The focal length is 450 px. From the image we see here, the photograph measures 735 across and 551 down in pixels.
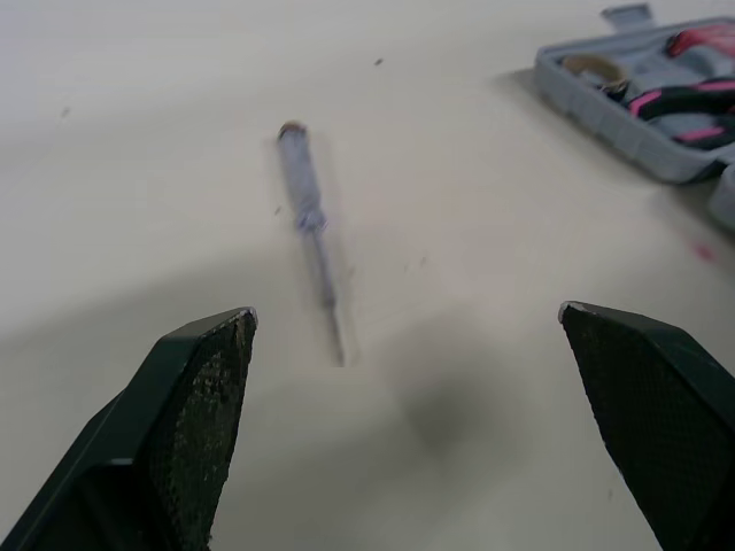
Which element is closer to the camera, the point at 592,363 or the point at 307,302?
the point at 592,363

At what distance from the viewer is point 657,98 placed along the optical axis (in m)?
0.246

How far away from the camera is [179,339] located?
74 mm

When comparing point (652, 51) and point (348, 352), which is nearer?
point (348, 352)

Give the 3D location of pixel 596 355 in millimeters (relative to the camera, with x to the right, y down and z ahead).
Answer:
(45, 16, 89)

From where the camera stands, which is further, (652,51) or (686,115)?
(652,51)

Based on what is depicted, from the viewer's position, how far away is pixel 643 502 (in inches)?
2.95

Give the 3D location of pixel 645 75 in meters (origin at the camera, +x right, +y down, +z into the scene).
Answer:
(0.179, -0.131, 0.291)

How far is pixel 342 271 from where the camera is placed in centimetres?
17.2

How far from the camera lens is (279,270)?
170 millimetres

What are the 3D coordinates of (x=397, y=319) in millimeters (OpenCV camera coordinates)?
(10, 15, 159)

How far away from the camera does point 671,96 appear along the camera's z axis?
0.248 metres

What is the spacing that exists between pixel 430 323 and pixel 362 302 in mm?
25

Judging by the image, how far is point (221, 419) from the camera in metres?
0.079

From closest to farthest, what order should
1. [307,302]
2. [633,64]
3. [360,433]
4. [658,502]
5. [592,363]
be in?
[658,502] → [592,363] → [360,433] → [307,302] → [633,64]

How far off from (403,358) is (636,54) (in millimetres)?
292

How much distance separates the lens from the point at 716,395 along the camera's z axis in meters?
0.062

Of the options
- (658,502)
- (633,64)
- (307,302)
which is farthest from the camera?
(633,64)

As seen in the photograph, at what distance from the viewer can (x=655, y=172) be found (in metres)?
0.228

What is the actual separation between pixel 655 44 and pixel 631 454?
334 millimetres

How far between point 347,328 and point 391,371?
21mm

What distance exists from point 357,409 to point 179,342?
7.4 cm
